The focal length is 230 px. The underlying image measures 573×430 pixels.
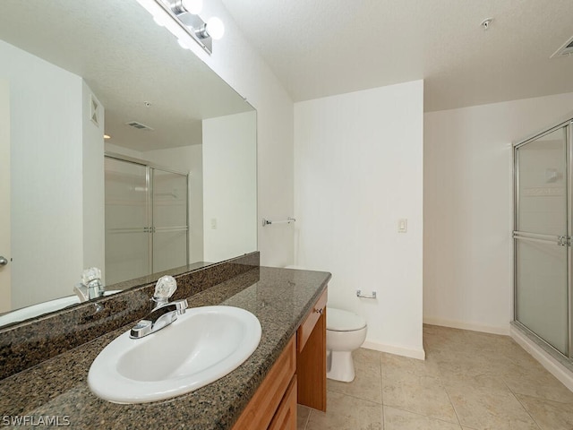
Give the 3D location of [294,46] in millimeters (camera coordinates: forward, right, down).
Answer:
(1587, 51, -1140)

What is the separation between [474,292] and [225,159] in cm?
276

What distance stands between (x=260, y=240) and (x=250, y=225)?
0.18m

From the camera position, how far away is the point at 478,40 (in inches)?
59.1

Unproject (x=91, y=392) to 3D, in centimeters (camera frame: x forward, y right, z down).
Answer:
(45, -37, 34)

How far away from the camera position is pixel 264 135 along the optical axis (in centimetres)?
176

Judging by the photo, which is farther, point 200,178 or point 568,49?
point 568,49

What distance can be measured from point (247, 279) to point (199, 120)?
0.86 metres

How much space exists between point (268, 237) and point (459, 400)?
1610 millimetres

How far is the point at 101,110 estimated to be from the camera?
2.46ft

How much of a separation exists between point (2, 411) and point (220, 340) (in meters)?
0.48

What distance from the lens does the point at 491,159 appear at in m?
2.36

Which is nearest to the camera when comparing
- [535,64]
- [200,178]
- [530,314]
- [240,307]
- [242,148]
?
[240,307]

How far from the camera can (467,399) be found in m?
1.48

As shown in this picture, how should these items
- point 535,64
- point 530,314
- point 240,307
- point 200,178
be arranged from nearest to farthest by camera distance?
point 240,307 < point 200,178 < point 535,64 < point 530,314

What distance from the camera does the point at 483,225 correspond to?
2381 mm

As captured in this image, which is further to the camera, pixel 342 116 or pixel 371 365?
pixel 342 116

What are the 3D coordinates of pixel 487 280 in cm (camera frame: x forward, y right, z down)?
(238, 203, 67)

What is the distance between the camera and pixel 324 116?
226 centimetres

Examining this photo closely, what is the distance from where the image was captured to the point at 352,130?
216cm

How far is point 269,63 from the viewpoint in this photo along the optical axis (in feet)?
5.83

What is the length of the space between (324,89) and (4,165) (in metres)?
2.12
